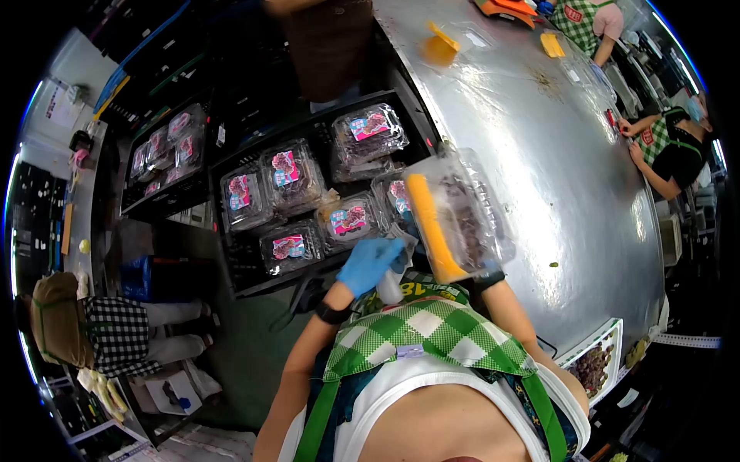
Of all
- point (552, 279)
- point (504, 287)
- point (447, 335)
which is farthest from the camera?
point (552, 279)

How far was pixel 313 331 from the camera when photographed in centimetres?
32.9

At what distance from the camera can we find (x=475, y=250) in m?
0.260

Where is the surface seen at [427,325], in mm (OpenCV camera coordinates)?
(62, 94, 240)

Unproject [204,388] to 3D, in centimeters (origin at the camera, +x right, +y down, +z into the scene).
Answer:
(-116.5, 105.6, 112.4)

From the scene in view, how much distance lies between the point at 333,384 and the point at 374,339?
65 millimetres

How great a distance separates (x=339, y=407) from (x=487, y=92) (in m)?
0.815

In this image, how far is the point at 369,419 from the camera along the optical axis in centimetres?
16.2

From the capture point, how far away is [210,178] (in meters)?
0.555

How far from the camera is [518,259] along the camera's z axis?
0.505m

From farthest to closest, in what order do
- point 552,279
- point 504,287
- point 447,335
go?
point 552,279, point 504,287, point 447,335

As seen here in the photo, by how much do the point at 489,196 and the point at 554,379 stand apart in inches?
8.68

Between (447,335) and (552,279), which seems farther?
(552,279)

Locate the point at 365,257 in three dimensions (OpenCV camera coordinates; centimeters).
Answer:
(-0.6, 2.6, 32.4)

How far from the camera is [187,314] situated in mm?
1179

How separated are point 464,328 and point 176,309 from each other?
157.9 cm

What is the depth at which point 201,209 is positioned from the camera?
111.9 centimetres

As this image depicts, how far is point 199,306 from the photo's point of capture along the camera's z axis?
1265 mm

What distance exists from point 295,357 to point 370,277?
18.1cm

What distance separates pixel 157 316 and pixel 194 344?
0.332 meters

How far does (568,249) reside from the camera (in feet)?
1.638
